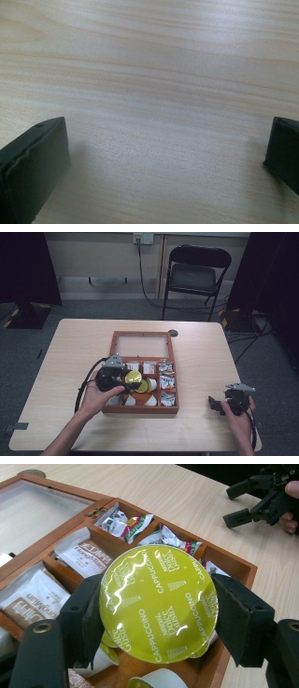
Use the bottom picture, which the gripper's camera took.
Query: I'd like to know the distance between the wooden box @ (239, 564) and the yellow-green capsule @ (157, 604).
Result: 7.0 in.
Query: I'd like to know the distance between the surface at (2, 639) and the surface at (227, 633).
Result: 6.4 in.
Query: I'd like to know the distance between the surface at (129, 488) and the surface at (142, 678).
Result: 13.2 in.
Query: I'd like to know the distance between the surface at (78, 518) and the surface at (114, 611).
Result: 7.3 in.
